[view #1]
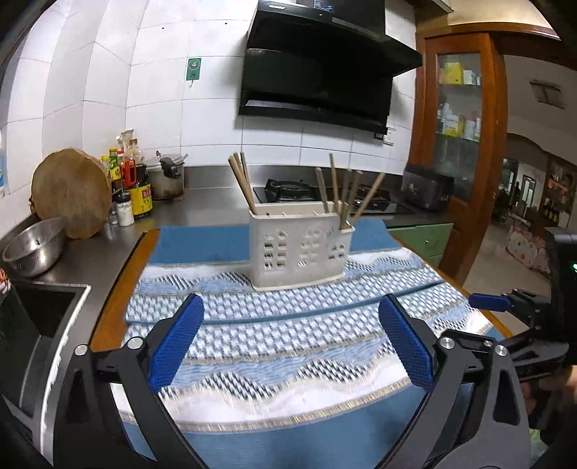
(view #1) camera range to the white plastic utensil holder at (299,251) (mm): 380
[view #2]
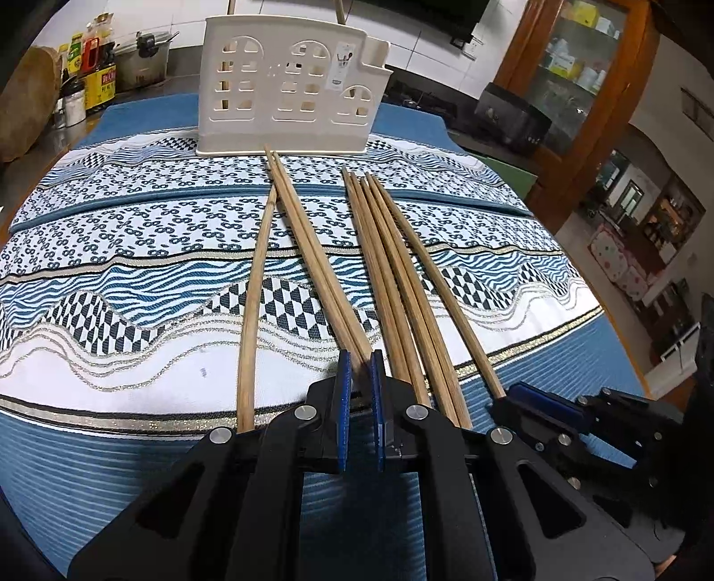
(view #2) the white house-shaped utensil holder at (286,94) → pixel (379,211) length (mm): 144
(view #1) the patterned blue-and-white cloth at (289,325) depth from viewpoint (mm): 327
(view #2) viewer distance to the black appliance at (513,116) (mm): 800
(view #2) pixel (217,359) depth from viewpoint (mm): 115
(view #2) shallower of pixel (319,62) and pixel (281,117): pixel (319,62)
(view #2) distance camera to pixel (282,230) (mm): 180
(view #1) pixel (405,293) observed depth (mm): 403
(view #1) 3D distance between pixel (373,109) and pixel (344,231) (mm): 1093
